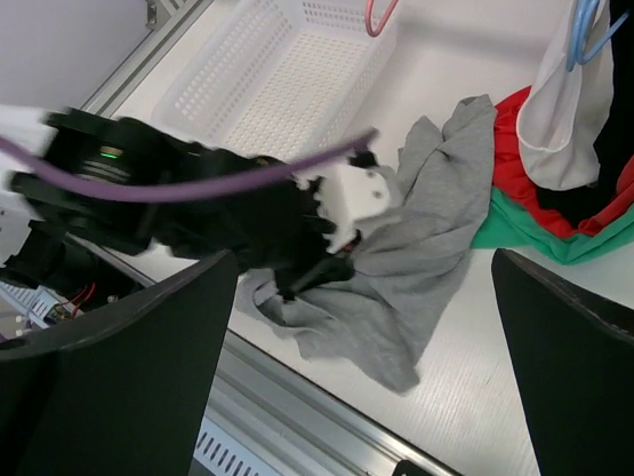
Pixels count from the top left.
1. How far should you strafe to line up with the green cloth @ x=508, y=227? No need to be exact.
Right 16 centimetres.
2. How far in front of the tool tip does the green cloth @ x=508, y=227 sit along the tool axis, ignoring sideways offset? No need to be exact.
About 21 centimetres.
